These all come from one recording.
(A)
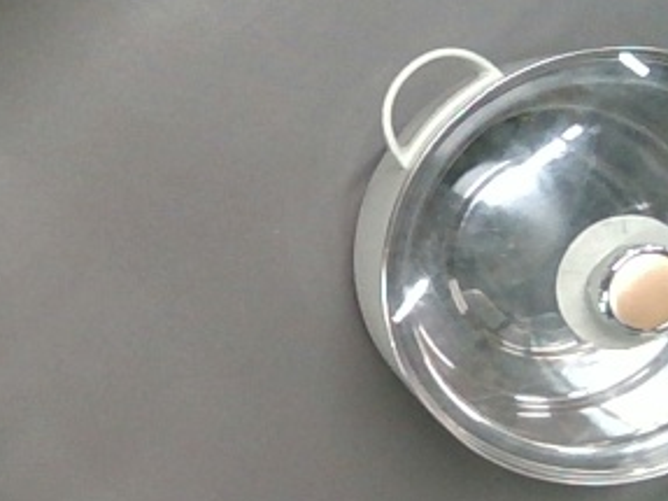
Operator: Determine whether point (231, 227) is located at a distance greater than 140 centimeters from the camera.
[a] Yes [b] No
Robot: b
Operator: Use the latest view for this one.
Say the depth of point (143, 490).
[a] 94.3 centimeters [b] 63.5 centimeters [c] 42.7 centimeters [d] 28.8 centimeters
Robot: b
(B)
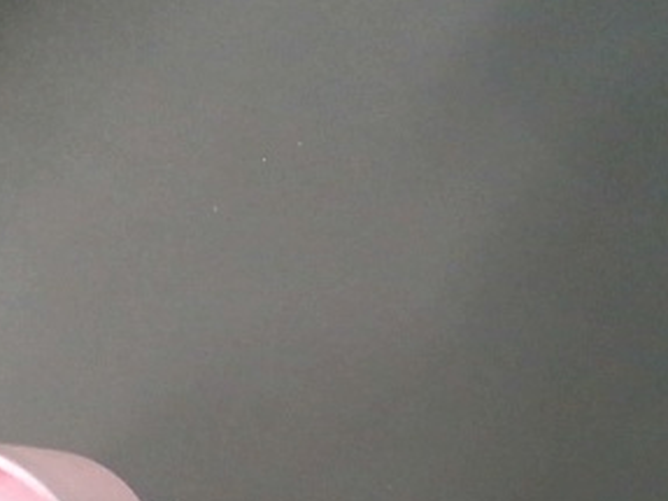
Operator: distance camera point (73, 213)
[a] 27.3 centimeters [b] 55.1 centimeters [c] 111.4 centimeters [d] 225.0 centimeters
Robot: b
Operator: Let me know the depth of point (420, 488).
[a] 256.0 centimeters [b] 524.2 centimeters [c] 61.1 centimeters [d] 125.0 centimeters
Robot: c
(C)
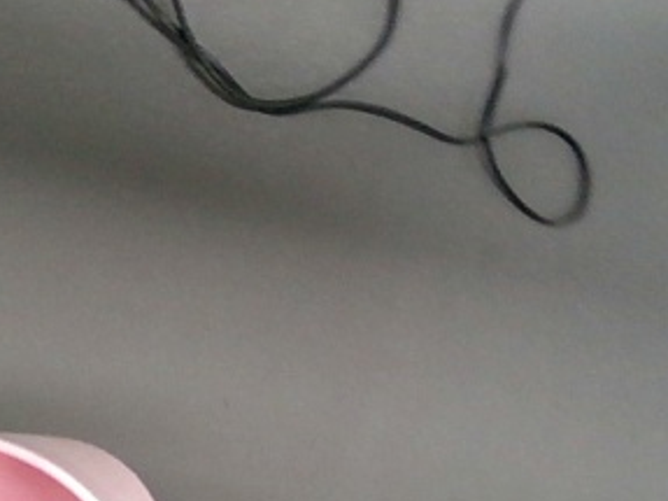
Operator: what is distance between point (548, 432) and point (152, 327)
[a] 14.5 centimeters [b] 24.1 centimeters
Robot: b
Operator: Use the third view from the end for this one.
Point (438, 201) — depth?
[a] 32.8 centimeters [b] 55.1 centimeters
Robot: b
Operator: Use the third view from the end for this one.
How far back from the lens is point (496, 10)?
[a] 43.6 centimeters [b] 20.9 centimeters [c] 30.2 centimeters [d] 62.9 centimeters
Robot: d
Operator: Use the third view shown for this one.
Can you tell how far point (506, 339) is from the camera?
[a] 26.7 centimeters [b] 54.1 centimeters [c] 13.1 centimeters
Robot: b
